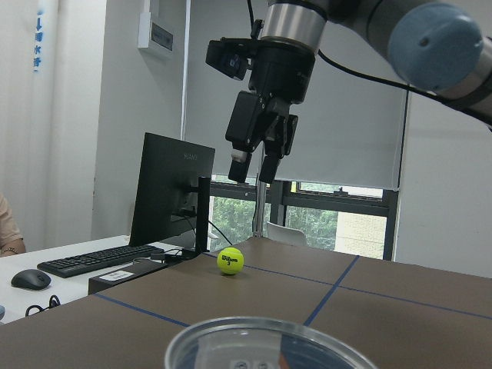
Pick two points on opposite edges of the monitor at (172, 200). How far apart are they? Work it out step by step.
Real span: about 31.2 cm
Endpoints: (168, 237), (180, 140)
Span in the image = sqrt((180 - 168)^2 + (237 - 140)^2) = 98 px
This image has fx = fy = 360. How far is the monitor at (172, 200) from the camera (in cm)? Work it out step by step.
Distance = focal length * real span / span in the image = 360 * 31.2 / 98 = 114.6 cm
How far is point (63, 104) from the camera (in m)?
2.32
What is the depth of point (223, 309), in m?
0.69
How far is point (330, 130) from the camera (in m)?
2.54
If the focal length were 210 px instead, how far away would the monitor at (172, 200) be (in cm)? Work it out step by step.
Distance = focal length * real span / span in the image = 210 * 31.2 / 98 = 66.9 cm
